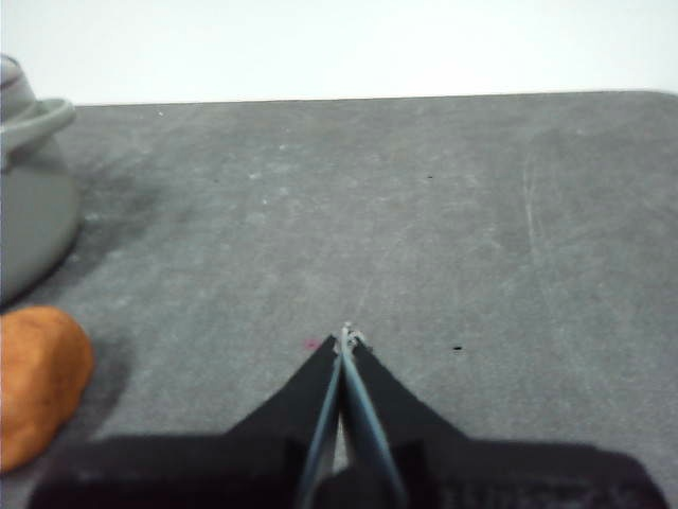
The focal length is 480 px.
Measure the potato at (38, 382) to the spot at (299, 267), straight line. In metres, please. No need to be exact.
Answer:
~0.18 m
Need depth of the spot at (108, 152) from the camera. In metres, please. No need to be exact.
Answer:
The spot at (108, 152) sits about 0.58 m away.
Which of the pot at (32, 202) and the potato at (38, 382) is at the greater distance from the camera?
Answer:
the pot
I want to know how far the spot at (387, 239) is from the camera. In metres, please. No need to be exact.
Answer:
Somewhere near 0.39 m.
Please report the distance between the lens and the spot at (368, 127). In metres, please. No need to be exact.
Answer:
Estimated at 0.62 m.
What's the range from the camera to the spot at (51, 367) in metres? No need to be exact.
Answer:
The camera is 0.24 m from the spot at (51, 367).
